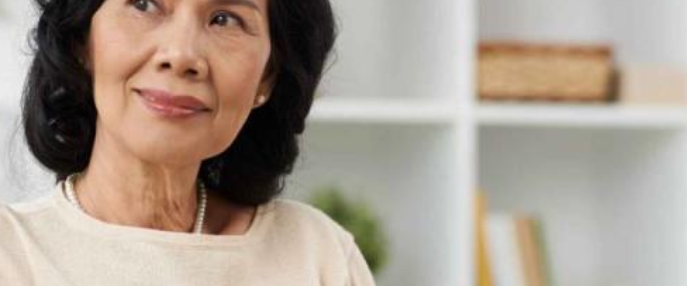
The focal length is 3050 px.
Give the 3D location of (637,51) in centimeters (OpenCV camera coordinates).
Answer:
(57, -18, 589)

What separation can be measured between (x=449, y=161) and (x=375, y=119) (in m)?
0.18

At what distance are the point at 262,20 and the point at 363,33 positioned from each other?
312 centimetres

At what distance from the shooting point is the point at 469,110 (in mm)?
5434

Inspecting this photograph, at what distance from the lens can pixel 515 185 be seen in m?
5.99

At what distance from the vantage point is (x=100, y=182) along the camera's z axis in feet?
9.11

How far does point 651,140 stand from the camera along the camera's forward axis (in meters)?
5.76

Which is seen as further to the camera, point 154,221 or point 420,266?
point 420,266

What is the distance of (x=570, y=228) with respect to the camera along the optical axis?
6025 mm

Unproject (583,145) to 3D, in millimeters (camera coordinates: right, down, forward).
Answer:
(476, 6, 6043)

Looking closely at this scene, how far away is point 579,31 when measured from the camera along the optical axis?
238 inches

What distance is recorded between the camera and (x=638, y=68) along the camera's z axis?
557 centimetres

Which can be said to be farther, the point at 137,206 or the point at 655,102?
the point at 655,102

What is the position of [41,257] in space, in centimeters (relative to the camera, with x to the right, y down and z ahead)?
(-26, 10, 262)

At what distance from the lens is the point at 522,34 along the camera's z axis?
5.99 m

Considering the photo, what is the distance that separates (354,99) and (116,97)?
10.3 feet

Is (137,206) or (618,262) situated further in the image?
(618,262)

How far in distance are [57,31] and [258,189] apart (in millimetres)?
298

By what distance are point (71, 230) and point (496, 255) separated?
289cm

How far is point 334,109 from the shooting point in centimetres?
538

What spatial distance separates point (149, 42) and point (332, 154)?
10.5 ft
